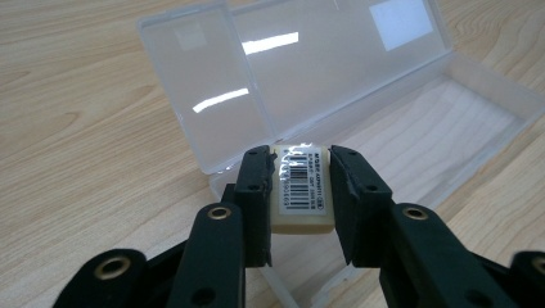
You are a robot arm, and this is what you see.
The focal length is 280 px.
Say how far the spot at pixel (347, 209) is from the spot at pixel (438, 139). I need it in centimetres. Spell it out.
Answer:
Fourteen centimetres
Which object has the greater depth, the spot at pixel (342, 198) or the spot at pixel (438, 139)?
Answer:
The spot at pixel (438, 139)
What's the camera's distance to the cream eraser at (302, 193), in centimetres? Spell it out.
Answer:
Nine centimetres
